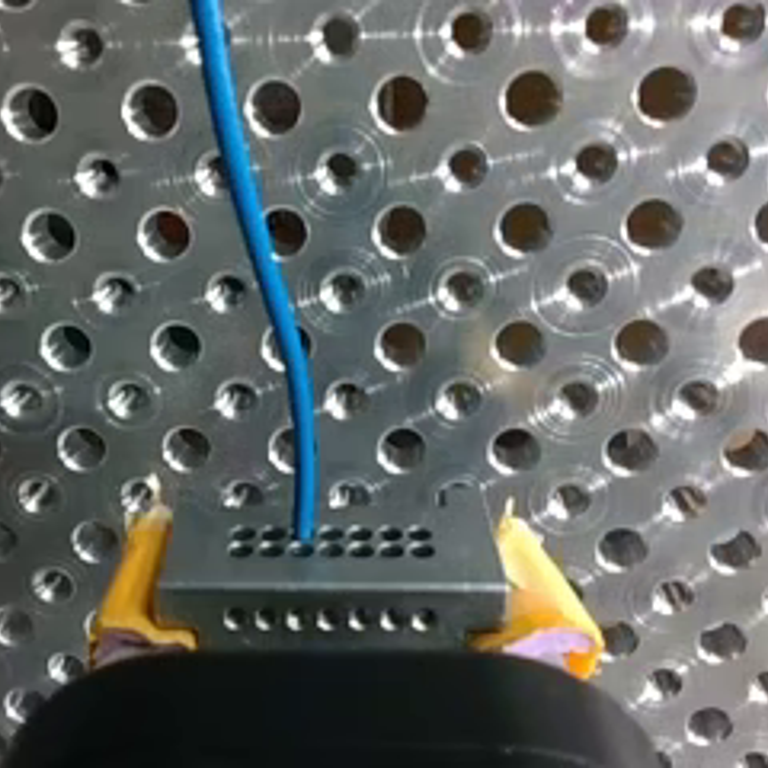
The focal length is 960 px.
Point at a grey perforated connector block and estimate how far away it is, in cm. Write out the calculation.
Position in the image: (395, 584)
Edge pixels: (164, 571), (500, 571)
Size in pixels = 500 - 164 = 336 px
True size ≈ 4.3 cm
Distance = focal length · true size / size in pixels = 960 · 4.3 / 336 = 12.3 cm
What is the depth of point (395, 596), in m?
0.119
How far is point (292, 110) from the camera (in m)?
0.157
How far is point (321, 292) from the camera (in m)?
0.166
